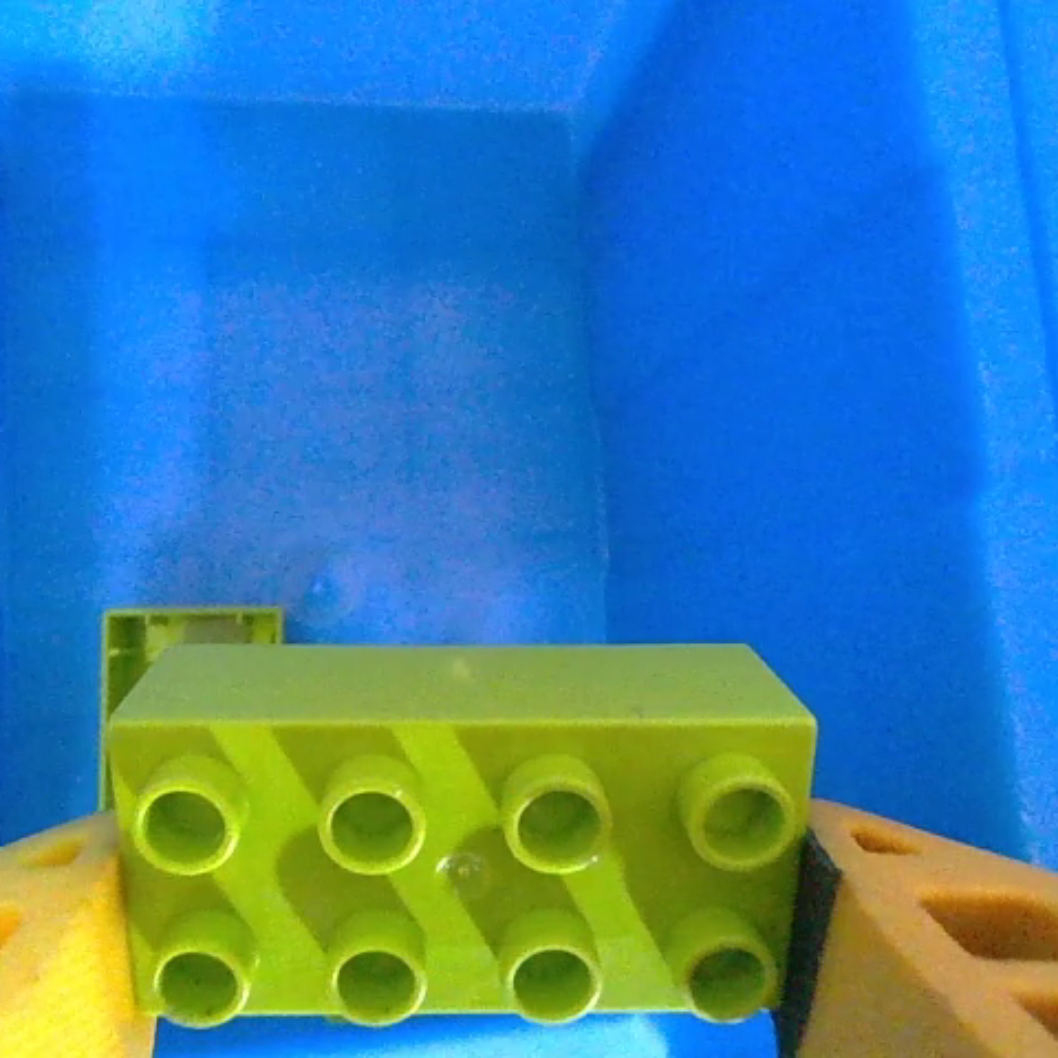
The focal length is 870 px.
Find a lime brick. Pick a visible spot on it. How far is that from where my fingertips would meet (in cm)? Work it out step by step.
Where the fingertips would meet: at (466, 858), depth ≈ 9.3 cm
Lime brick: at (459, 827), depth ≈ 7.5 cm
Forward = object depth − fingertip depth = 7.5 − 9.3 = -1.8 cm
Right of the fingertips ≈ -0.1 cm
Down from the fingertips ≈ -1.0 cm
Straight-line distance = √(forward² + right² + down²) = √((-1.8)² + (-0.1)² + (-1.0)²) = 2.1 cm
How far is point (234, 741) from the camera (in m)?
0.07
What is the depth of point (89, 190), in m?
0.19
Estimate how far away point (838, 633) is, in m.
0.12
